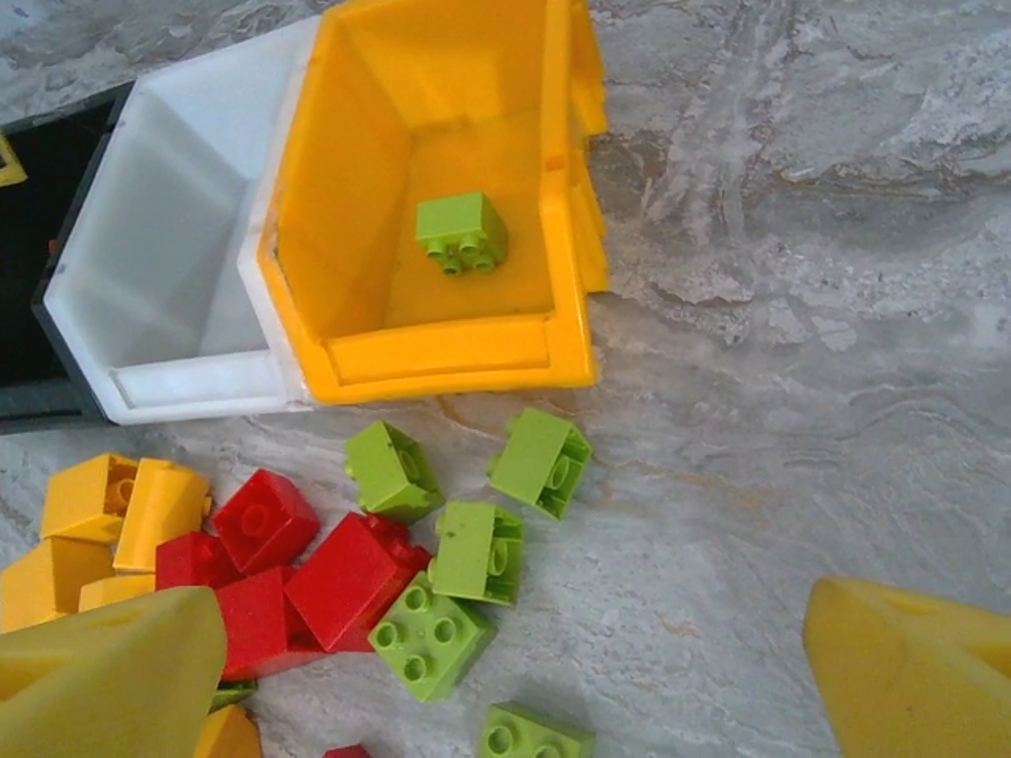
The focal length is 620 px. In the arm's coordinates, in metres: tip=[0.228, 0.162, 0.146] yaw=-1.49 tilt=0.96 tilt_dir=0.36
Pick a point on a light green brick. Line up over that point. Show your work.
Light green brick: at (387, 465)
Where the gripper would land: (664, 652)
Offset right in the picture ≈ -0.089 m
Offset up in the picture ≈ 0.067 m
Picture right, in the arm's axes = (cos(yaw), sin(yaw)) = (cos(-1.49), sin(-1.49)) = (0.081, -0.997)
Picture up, in the arm's axes = (-sin(yaw), cos(yaw)) = (0.997, 0.081)
Move = offset right · picture right + offset up · picture up = -0.089 · (0.081, -0.997) + 0.067 · (0.997, 0.081) = (0.060, 0.094) m
Goal = tip + move = (0.228, 0.162) + (0.060, 0.094) = (0.288, 0.256) m
Length of the move = √(0.060² + 0.094²) = 0.112 m
Lined up already (within 0.02 m)? 0.112 ≥ 0.02, so no
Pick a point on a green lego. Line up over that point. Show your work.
Green lego: at (430, 638)
Where the gripper would land: (664, 652)
Offset right in the picture ≈ -0.076 m
Offset up in the picture ≈ 0.006 m
Picture right, in the arm's axes = (cos(yaw), sin(yaw)) = (cos(-1.49), sin(-1.49)) = (0.081, -0.997)
Picture up, in the arm's axes = (-sin(yaw), cos(yaw)) = (0.997, 0.081)
Move = offset right · picture right + offset up · picture up = -0.076 · (0.081, -0.997) + 0.006 · (0.997, 0.081) = (0.000, 0.076) m
Goal = tip + move = (0.228, 0.162) + (0.000, 0.076) = (0.228, 0.238) m
Length of the move = √(0.000² + 0.076²) = 0.076 m
Lined up already (within 0.02 m)? 0.076 ≥ 0.02, so no
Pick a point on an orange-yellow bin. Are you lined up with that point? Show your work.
Orange-yellow bin: at (436, 98)
Where the gripper would land: (664, 652)
Offset right in the picture ≈ -0.077 m
Offset up in the picture ≈ 0.264 m
Picture right, in the arm's axes = (cos(yaw), sin(yaw)) = (cos(-1.49), sin(-1.49)) = (0.081, -0.997)
Picture up, in the arm's axes = (-sin(yaw), cos(yaw)) = (0.997, 0.081)
Move = offset right · picture right + offset up · picture up = -0.077 · (0.081, -0.997) + 0.264 · (0.997, 0.081) = (0.257, 0.098) m
Goal = tip + move = (0.228, 0.162) + (0.257, 0.098) = (0.485, 0.260) m
Length of the move = √(0.257² + 0.098²) = 0.275 m
Lined up (within 0.02 m)? 0.275 ≥ 0.02, so no
